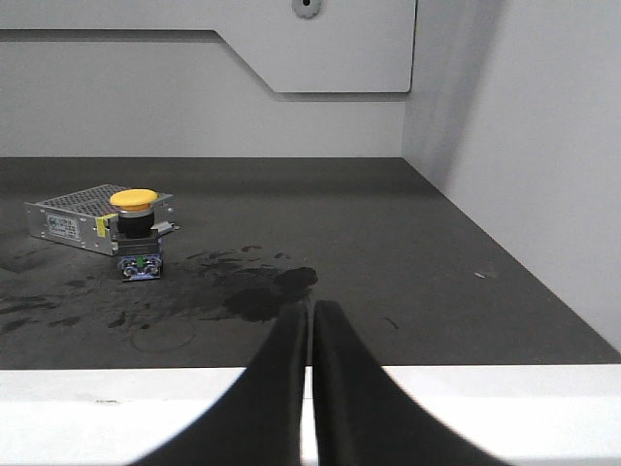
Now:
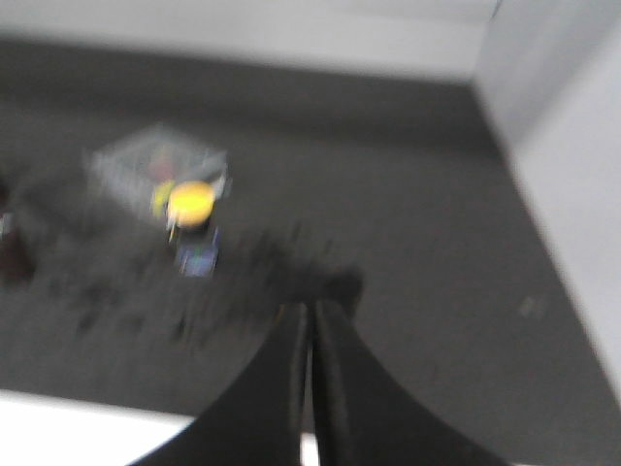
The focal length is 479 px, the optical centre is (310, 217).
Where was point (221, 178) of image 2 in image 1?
[167, 220]
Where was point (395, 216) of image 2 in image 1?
[342, 233]
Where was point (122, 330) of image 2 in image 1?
[54, 328]
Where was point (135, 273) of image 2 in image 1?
[72, 288]
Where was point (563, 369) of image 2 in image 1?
[526, 313]
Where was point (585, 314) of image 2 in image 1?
[537, 274]
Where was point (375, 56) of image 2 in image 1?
[311, 149]
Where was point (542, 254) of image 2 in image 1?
[487, 245]
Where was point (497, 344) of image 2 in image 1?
[457, 302]
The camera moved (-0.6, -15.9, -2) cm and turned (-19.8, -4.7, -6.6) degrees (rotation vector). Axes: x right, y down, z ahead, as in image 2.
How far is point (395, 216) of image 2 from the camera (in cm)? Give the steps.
Match in image 1: (342, 233)
Lens distortion: small
Corrected for the turn = (342, 233) rotated by (19.8, 4.7, 6.6) degrees = (392, 68)
Disparity in y = 68 - 216 = -148 px
Pixels from centre = 68 - 217 = -149 px
Depth = (focal length · move down - pixels from centre · move ahead) / disparity = (479 · (-15.9) - (-149) · (-2)) / (-148) = (-7616.1 - 298) / (-148) = -7914.1 / (-148) = 53.5 cm
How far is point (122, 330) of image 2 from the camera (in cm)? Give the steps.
Match in image 1: (54, 328)
Lens distortion: small
Corrected for the turn = (54, 328) rotated by (19.8, 4.7, 6.6) degrees = (104, 133)
Disparity in y = 133 - 330 = -197 px
Pixels from centre = 133 - 217 = -84 px
Depth = (focal length · move down - pixels from centre · move ahead) / disparity = (479 · (-15.9) - (-84) · (-2)) / (-197) = (-7616.1 - 168) / (-197) = -7784.1 / (-197) = 39.5 cm
